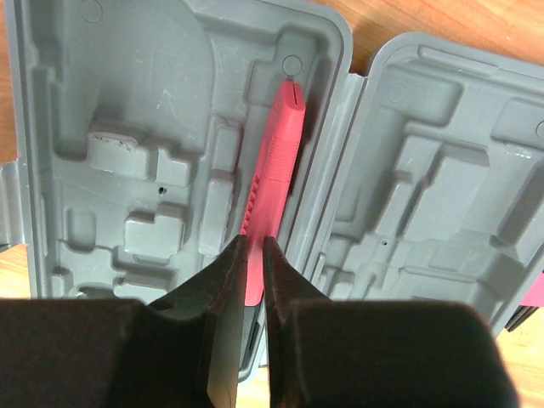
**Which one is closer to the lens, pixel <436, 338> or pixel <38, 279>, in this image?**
Pixel <436, 338>.

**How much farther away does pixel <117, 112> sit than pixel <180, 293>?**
6.2 centimeters.

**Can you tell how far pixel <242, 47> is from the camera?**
13.5 centimeters.

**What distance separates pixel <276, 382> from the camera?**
6.1 centimeters.

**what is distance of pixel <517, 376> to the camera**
24.3 centimeters.

